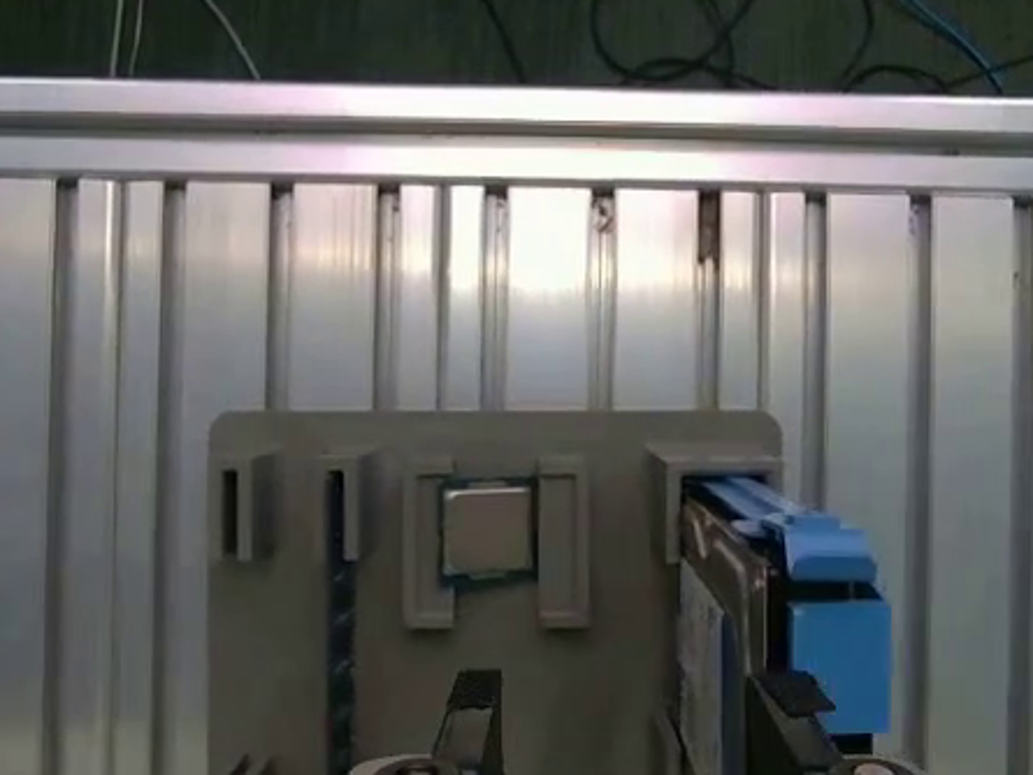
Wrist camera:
Is a small square chip in the frame?
Answer:
Yes
